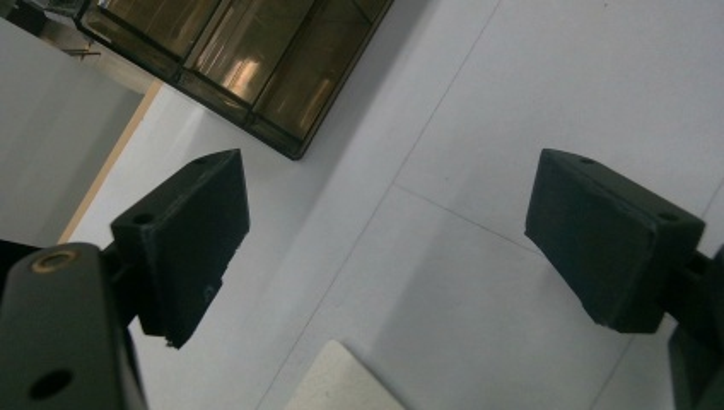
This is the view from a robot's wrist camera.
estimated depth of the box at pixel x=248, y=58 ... 16 centimeters.
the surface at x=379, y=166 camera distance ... 16 centimeters.
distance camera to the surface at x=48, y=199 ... 128 centimeters.
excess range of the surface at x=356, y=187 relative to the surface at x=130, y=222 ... 10 centimeters.
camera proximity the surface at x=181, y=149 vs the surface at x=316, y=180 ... The surface at x=316, y=180.
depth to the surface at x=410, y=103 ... 16 centimeters.
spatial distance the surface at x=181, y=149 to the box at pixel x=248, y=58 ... 15 centimeters.
